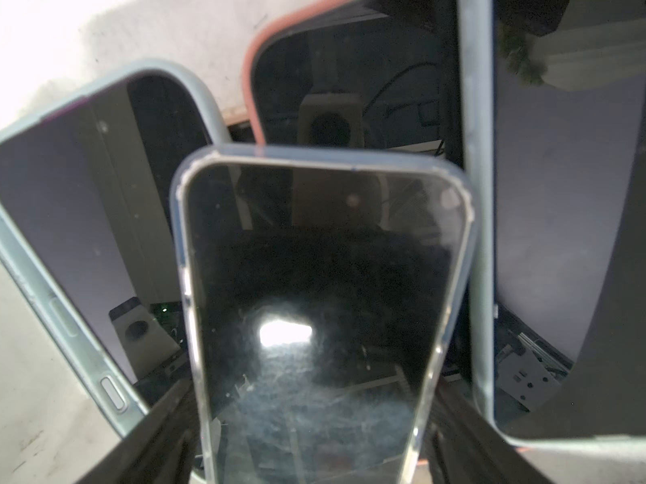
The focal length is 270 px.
What's the range from the camera to pixel (450, 118), in m? Format: JSON
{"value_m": 0.064}
What's the camera depth reading for pixel (429, 427), in m? Format: JSON
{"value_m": 0.078}
Give me the depth of pixel (72, 159). I need it in m. Format: JSON
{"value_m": 0.080}
how far away is pixel (560, 92) from the camera in this shot
I need it in m. Format: JSON
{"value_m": 0.065}
Depth to pixel (51, 182), please. I need it in m. Format: JSON
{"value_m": 0.084}
Depth estimate for pixel (265, 54), please. I need it in m. Format: JSON
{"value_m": 0.063}
Tell me how far into the scene pixel (40, 151) sits, measured from the camera. I need it in m. Format: JSON
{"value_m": 0.080}
